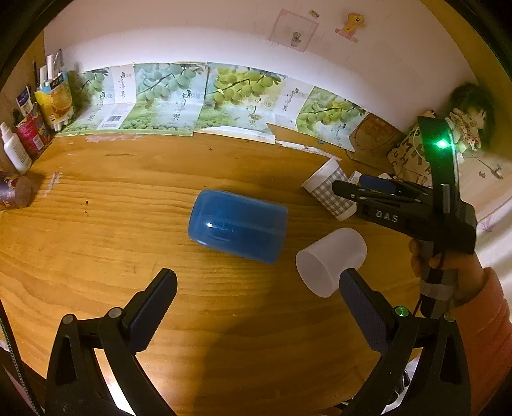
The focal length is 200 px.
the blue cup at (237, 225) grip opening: 6.3 cm.
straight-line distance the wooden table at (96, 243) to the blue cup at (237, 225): 19.0 cm.
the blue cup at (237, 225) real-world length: 10.1 cm.
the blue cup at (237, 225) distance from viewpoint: 19.9 cm.
